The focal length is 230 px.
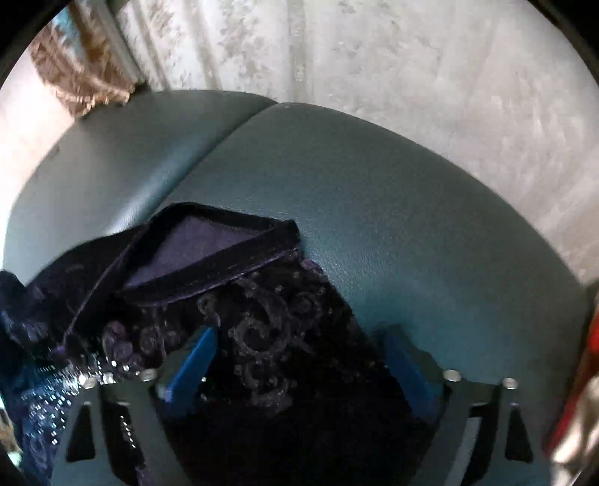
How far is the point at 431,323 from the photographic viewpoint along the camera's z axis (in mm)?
120

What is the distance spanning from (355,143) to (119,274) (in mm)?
217

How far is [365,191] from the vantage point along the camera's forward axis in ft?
0.52

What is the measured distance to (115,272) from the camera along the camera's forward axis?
0.12 metres

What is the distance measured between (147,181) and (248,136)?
4.27 inches

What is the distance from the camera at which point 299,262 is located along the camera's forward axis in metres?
0.13

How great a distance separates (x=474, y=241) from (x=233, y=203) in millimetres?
188

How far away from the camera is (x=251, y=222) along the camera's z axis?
0.476 ft

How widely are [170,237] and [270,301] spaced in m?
0.09

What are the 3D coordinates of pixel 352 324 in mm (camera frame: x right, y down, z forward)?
(29, 37, 118)

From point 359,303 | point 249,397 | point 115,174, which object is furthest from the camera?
point 115,174

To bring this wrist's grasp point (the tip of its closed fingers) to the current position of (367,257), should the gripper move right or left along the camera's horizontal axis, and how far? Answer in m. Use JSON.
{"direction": "right", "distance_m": 0.042}

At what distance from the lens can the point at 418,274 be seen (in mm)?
133

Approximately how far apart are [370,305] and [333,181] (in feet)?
0.31

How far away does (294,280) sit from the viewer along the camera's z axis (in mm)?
123

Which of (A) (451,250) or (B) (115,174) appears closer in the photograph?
(A) (451,250)

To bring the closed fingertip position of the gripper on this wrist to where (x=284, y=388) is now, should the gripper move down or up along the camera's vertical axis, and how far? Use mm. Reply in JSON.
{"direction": "down", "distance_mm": 28}

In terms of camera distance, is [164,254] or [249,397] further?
[164,254]

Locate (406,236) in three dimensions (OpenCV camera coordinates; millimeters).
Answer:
(73, -14, 143)

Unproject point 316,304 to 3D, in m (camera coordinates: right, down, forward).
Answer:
(0.010, 0.025, 0.119)

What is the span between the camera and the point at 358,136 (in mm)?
189

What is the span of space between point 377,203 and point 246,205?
0.308 feet

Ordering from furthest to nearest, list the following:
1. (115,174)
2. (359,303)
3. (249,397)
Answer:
(115,174) > (359,303) > (249,397)

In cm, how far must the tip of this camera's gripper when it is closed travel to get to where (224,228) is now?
7.6

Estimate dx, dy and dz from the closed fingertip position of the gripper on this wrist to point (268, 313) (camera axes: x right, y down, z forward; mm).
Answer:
(-16, -8, -16)

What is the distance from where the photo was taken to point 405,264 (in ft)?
0.45

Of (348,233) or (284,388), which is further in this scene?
(348,233)
